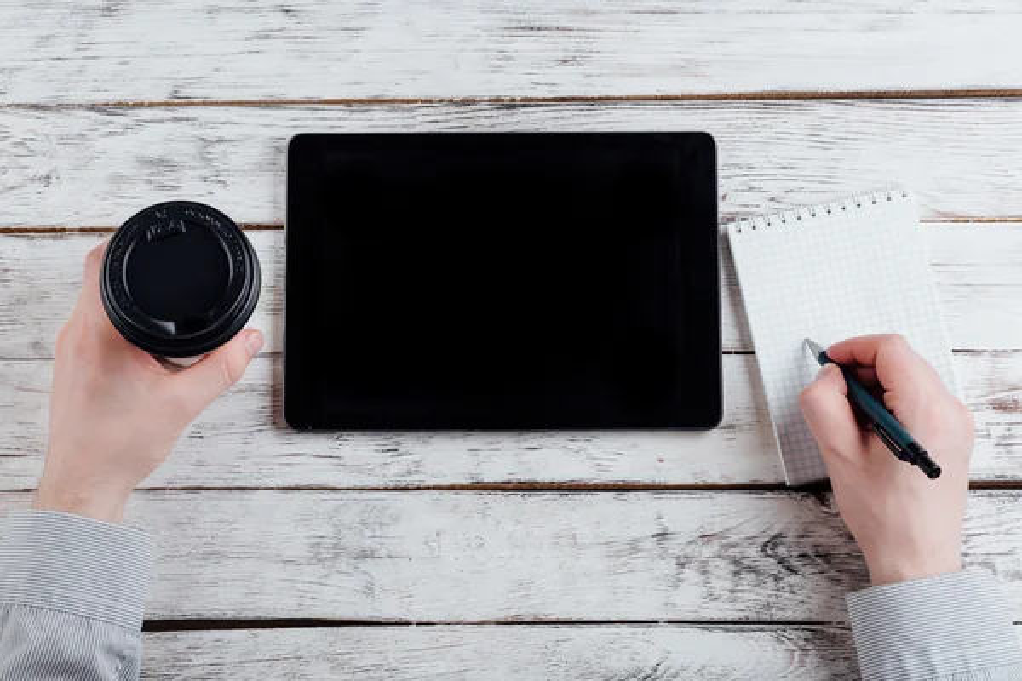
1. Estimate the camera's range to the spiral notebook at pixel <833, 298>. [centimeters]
79.6 cm
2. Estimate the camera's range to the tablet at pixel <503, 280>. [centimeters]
79.1 cm
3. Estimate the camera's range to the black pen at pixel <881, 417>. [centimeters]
74.4 cm
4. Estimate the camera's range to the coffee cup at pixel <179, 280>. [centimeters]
67.6 cm
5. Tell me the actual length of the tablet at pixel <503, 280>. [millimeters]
251 mm
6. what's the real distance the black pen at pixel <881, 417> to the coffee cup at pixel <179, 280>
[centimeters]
38.1 cm
